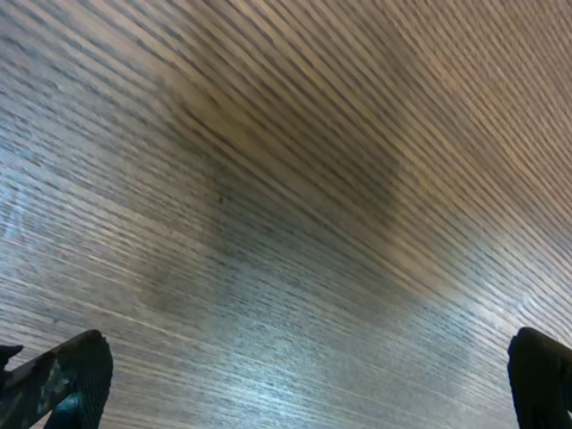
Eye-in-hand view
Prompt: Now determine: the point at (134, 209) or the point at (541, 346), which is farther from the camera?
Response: the point at (134, 209)

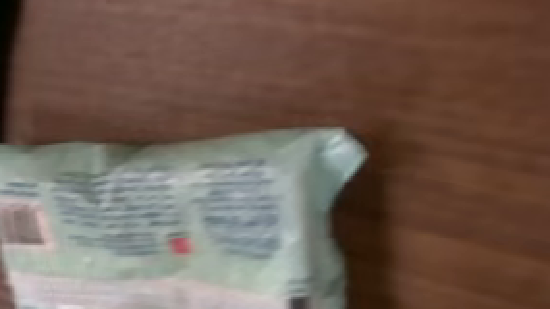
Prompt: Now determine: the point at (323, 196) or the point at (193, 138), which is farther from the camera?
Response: the point at (193, 138)

